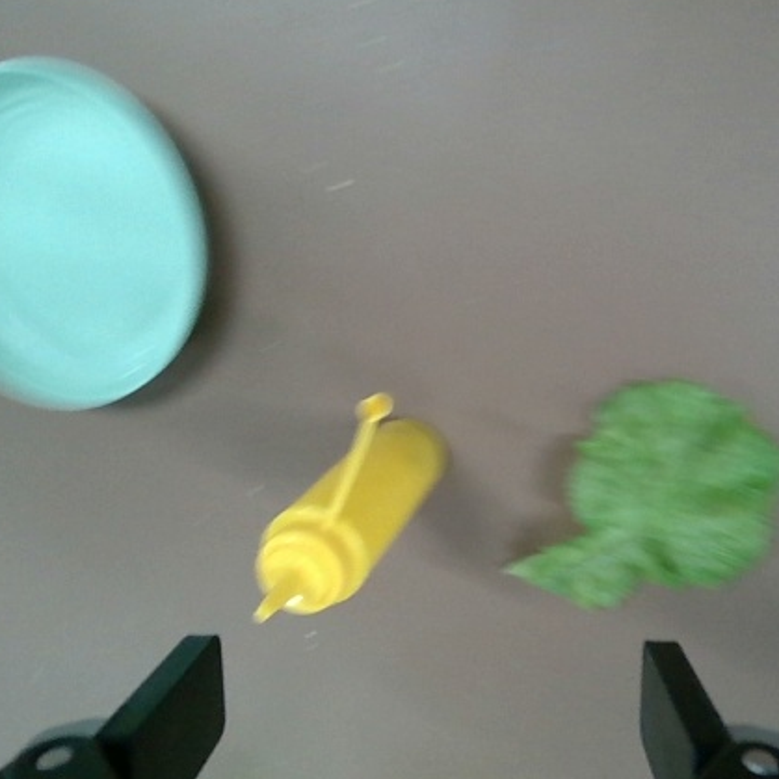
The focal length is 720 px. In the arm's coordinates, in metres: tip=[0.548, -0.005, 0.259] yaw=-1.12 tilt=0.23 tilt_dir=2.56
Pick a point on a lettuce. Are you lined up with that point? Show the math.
Lettuce: at (679, 495)
Spot straight below the gripper: (553, 394)
Offset right in the picture ≈ 0.072 m
Offset up in the picture ≈ -0.053 m
Picture right, in the arm's axes = (cos(yaw), sin(yaw)) = (cos(-1.12), sin(-1.12)) = (0.436, -0.900)
Picture up, in the arm's axes = (-sin(yaw), cos(yaw)) = (0.900, 0.436)
Move = offset right × picture right + offset up × picture up = 0.072 × (0.436, -0.900) + (-0.053) × (0.900, 0.436) = (-0.016, -0.088) m
Target = tip + move = (0.548, -0.005) + (-0.016, -0.088) = (0.532, -0.093) m
Length of the move = √((-0.016)² + (-0.088)²) = 0.089 m
Lined up (within 0.02 m)? 0.089 ≥ 0.02, so no
